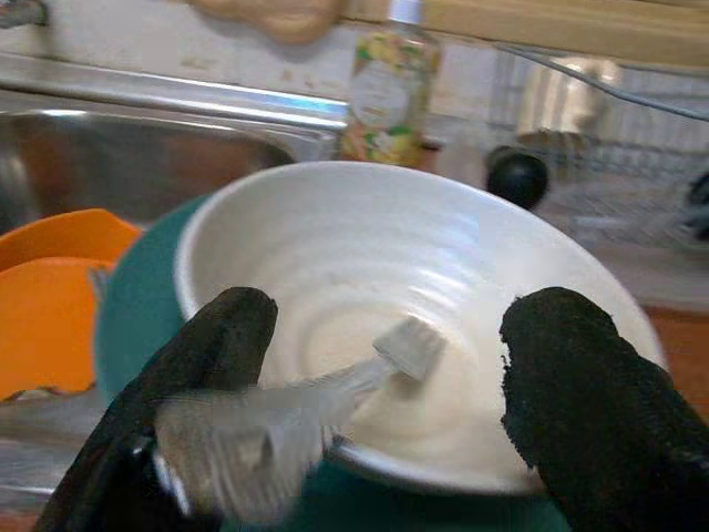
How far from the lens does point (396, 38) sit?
1.272 feet

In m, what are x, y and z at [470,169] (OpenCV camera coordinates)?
(0.109, -0.087, 0.419)

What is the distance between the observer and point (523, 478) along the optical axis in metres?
0.10

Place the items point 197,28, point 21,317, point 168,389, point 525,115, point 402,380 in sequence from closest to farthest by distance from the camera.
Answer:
point 168,389 < point 402,380 < point 21,317 < point 525,115 < point 197,28

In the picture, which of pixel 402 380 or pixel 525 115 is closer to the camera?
pixel 402 380

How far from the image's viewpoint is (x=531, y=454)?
3.28 inches

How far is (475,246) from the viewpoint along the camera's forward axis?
21.4cm

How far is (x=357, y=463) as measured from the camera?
3.80 inches

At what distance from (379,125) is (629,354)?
0.38 meters

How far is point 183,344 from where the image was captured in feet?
0.24

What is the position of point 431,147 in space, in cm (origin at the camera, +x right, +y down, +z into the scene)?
(8.9, -13.1, 51.3)

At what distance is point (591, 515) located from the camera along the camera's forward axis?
6.7 cm

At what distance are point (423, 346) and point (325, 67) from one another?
0.43m

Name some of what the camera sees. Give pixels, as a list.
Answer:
- clear fork (372, 371)

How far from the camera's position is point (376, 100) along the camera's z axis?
0.41m

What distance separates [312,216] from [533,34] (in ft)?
1.41

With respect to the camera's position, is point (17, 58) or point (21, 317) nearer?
point (21, 317)

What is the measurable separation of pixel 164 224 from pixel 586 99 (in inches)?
14.66
